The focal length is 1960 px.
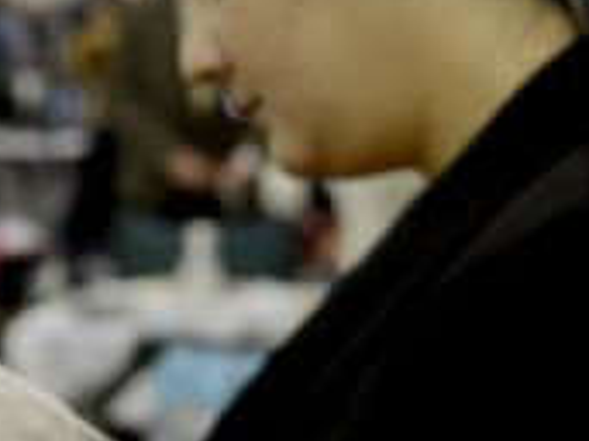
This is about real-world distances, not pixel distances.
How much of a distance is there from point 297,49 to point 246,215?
11.4 feet

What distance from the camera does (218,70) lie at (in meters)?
1.42

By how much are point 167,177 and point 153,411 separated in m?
1.16

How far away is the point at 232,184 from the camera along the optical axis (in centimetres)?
482

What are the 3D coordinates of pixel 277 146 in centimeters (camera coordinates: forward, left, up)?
(142, 1, 5)

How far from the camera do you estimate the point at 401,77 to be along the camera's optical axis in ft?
4.55

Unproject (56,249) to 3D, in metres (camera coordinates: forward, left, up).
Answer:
(6.07, 0.74, -0.09)

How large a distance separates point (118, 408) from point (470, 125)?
7.60 feet

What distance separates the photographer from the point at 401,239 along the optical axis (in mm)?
1410

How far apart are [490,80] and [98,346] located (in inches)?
95.4

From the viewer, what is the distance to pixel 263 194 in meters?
4.91

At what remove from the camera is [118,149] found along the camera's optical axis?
16.5 feet

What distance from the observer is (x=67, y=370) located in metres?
3.74

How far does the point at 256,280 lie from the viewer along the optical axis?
4356 mm

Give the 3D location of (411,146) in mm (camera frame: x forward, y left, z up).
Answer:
(1432, -83, 53)

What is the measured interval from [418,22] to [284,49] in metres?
0.09

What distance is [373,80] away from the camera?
4.53 ft
